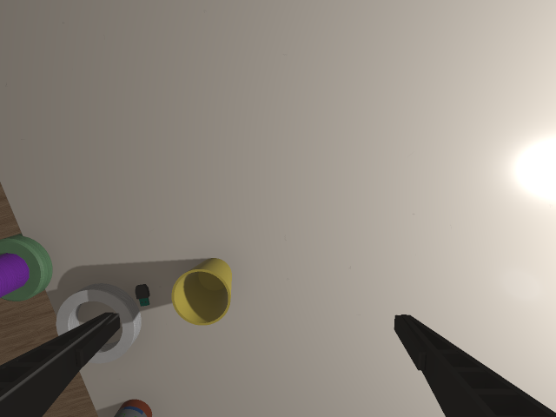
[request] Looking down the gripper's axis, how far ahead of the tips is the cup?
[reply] 35.1 cm
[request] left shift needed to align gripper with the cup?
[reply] yes
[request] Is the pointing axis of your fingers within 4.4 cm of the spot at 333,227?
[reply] no
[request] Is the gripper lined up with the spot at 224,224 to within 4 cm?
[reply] no
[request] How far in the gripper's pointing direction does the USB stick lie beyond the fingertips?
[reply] 35.6 cm
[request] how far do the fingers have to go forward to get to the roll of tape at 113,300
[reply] 34.1 cm
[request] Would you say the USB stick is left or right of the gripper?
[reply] left
